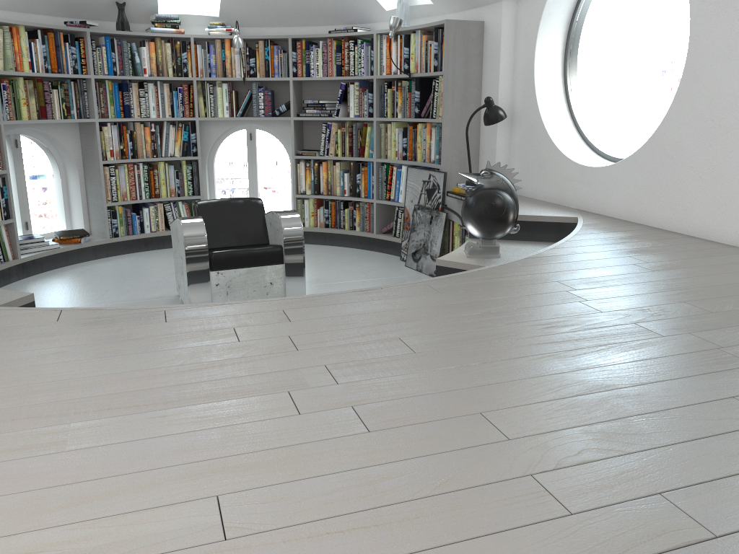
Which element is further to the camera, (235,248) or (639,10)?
(639,10)

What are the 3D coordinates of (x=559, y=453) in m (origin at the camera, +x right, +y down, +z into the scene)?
(0.39, 0.40, 1.32)

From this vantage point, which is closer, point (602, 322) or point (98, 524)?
point (98, 524)

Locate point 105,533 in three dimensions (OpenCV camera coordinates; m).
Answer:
(-0.45, 0.46, 1.08)

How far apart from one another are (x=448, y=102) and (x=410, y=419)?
4.12 meters

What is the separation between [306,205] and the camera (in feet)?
21.5

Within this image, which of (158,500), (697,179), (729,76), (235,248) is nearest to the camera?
(158,500)

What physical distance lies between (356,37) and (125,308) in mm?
4535

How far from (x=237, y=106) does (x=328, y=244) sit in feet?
5.47

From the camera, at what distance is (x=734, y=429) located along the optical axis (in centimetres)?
142

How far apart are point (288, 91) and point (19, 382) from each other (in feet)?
17.5

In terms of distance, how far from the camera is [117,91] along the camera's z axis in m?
5.92

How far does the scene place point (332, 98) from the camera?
650 cm

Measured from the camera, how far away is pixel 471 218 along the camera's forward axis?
3.67 m

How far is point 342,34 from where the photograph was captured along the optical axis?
598 centimetres

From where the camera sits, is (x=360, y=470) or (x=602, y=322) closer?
(x=360, y=470)

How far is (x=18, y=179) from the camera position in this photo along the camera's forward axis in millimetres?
9207

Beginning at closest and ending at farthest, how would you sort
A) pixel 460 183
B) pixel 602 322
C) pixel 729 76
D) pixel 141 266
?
pixel 602 322 → pixel 729 76 → pixel 460 183 → pixel 141 266

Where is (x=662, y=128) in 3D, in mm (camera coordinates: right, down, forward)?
(1670, -735, 3642)

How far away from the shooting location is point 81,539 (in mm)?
1062

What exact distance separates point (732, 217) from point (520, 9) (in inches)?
96.8

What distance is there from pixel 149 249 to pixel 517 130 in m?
3.69

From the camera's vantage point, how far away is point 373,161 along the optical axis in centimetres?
607
